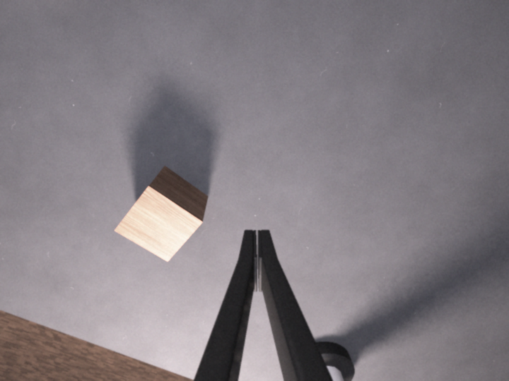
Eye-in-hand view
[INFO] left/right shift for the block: Left by 7.0 centimetres
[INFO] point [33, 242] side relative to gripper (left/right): Left
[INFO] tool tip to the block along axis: 7.7 centimetres
